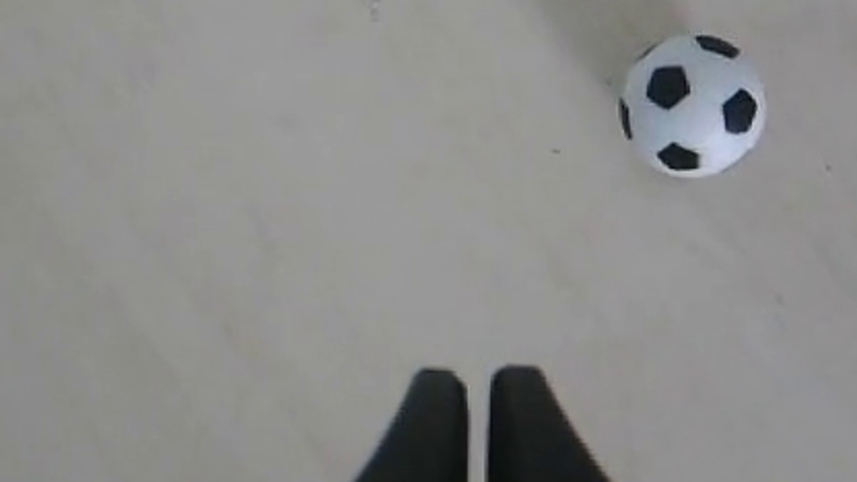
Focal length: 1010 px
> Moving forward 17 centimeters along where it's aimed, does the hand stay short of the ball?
No
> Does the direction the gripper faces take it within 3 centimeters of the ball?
No
